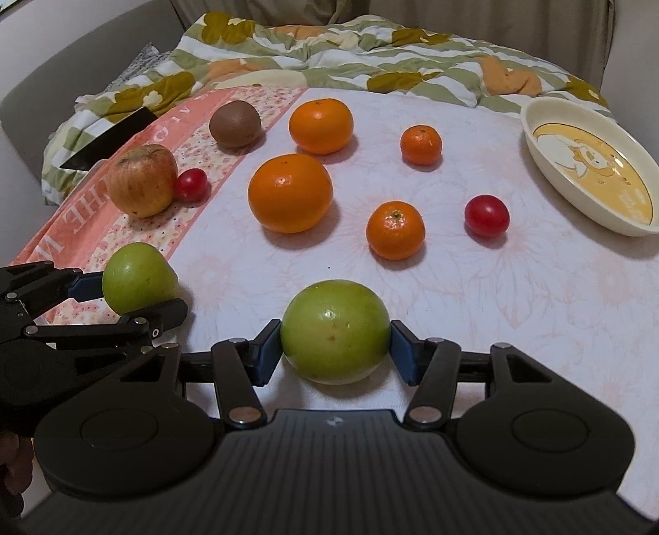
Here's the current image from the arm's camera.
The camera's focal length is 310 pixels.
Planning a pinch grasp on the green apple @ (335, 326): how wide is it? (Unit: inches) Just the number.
1.8
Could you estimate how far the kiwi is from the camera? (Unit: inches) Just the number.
10.6
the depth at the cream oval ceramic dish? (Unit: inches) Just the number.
9.1
